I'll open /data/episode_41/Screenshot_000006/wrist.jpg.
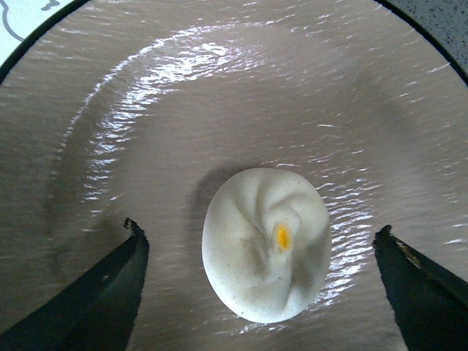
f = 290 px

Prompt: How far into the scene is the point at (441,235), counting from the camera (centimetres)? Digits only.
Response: 12.4

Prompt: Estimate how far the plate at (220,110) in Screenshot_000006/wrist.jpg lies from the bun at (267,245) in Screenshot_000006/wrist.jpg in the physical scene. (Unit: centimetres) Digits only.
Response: 6.2

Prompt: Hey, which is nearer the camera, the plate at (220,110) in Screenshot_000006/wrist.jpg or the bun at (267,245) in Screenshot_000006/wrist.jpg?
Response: bun

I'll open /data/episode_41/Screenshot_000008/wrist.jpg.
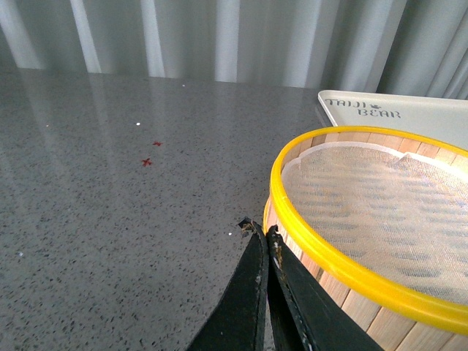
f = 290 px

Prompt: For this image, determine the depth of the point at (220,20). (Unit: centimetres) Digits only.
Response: 56.6

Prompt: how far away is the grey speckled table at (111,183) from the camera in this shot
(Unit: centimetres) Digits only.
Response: 31.7

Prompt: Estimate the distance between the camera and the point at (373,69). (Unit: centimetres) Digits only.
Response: 59.9

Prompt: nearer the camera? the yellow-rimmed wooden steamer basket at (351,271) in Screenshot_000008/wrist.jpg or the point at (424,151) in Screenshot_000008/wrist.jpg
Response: yellow-rimmed wooden steamer basket at (351,271) in Screenshot_000008/wrist.jpg

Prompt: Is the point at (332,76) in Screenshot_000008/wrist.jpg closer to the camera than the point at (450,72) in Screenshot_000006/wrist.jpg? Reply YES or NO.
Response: NO

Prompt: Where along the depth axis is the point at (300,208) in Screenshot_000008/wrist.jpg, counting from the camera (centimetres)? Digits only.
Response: 25.2

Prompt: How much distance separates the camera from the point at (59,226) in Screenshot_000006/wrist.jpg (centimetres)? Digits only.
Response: 10.3

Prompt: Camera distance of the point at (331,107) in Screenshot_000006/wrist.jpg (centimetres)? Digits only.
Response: 13.4

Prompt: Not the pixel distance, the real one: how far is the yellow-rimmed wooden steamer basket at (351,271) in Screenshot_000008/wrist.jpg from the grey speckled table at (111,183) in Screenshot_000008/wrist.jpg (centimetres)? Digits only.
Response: 25.7

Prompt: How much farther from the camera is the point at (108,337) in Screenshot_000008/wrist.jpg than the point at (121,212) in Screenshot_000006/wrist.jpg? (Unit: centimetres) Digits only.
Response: 7.3

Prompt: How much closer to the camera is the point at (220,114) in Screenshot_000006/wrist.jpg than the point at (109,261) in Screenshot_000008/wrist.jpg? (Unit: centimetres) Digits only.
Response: 10.5

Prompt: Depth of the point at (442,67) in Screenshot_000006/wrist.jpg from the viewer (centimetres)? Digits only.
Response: 12.8

